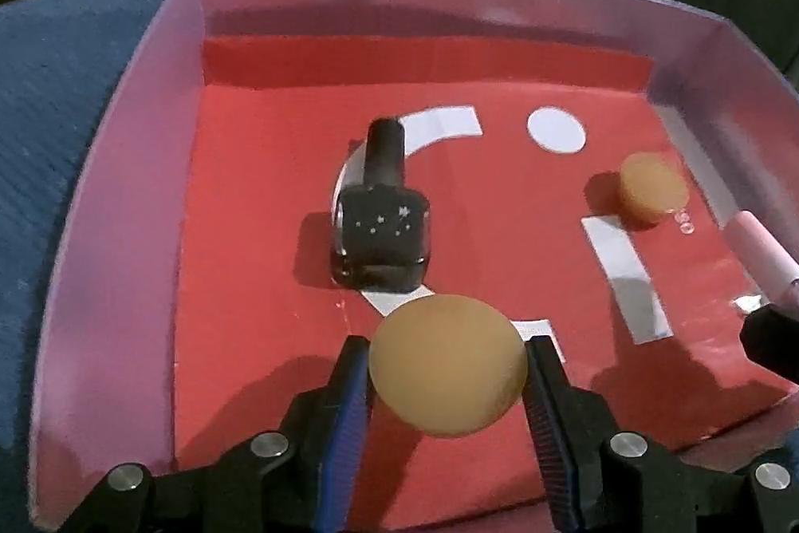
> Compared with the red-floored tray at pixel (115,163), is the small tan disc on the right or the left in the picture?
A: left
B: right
B
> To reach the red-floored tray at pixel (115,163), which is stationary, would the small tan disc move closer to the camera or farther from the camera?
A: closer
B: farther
A
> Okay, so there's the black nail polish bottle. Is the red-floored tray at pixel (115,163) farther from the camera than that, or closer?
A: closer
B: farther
A
